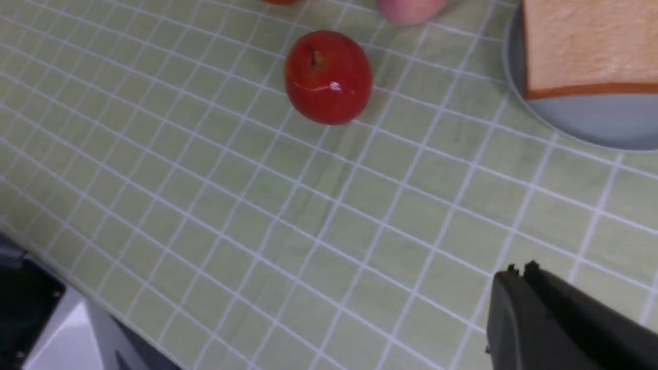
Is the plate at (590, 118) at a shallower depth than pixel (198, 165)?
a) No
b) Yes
b)
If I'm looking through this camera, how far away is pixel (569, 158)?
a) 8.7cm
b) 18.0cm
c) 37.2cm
c)
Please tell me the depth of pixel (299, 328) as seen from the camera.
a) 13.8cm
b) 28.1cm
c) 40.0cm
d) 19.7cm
c)
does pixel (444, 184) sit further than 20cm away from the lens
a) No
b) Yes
b)
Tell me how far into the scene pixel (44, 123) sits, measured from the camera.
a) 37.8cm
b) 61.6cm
b)
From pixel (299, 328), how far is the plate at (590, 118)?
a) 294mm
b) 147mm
a)
